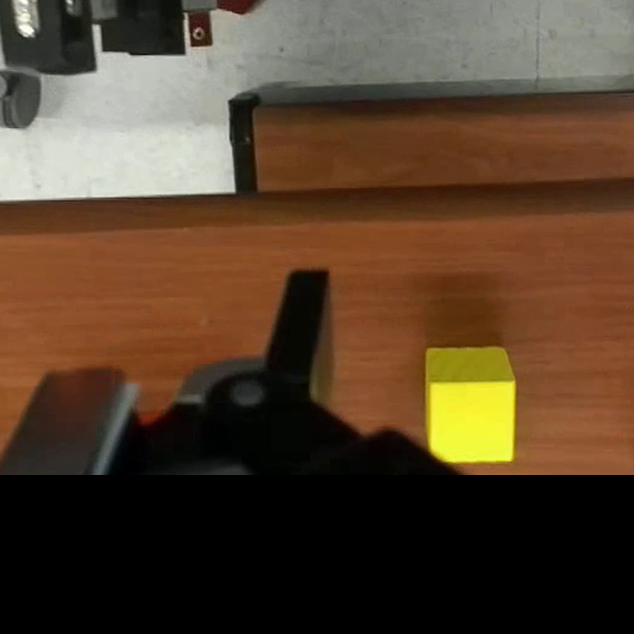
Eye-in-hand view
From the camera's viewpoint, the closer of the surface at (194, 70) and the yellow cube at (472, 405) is the yellow cube at (472, 405).
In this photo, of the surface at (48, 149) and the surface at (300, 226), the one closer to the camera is the surface at (300, 226).
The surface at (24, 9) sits 0.269 meters from the camera.
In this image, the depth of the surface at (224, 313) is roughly 0.336 meters.
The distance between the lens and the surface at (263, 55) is 1.102 meters.
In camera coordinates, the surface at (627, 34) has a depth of 1.026 meters.
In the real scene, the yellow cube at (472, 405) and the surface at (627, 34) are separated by 0.845 meters, point to point.
